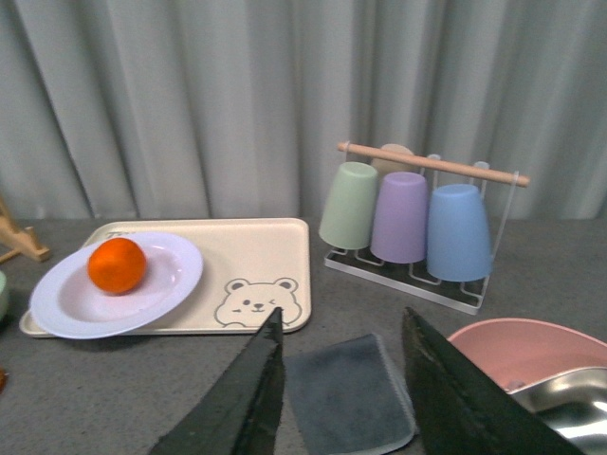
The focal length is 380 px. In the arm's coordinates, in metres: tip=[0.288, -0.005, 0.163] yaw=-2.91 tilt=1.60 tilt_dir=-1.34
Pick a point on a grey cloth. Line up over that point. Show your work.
Grey cloth: pixel (351, 403)
Where the gripper would land: below the picture
Error right in the picture ≈ 0.031 m
Error up in the picture ≈ 0.178 m
Picture right, in the arm's axes = (cos(yaw), sin(yaw)) = (cos(-2.91), sin(-2.91)) = (-0.973, -0.230)
Picture up, in the arm's axes = (-sin(yaw), cos(yaw)) = (0.230, -0.973)
Move = error right × picture right + error up × picture up = 0.031 × (-0.973, -0.230) + 0.178 × (0.230, -0.973) = (0.011, -0.180) m
Goal = tip + move = (0.288, -0.005) + (0.011, -0.180) = (0.299, -0.185) m
Distance to move = √(0.011² + (-0.180)²) = 0.180 m
Lined up before the move (within 0.02 m)? 0.180 ≥ 0.02, so no
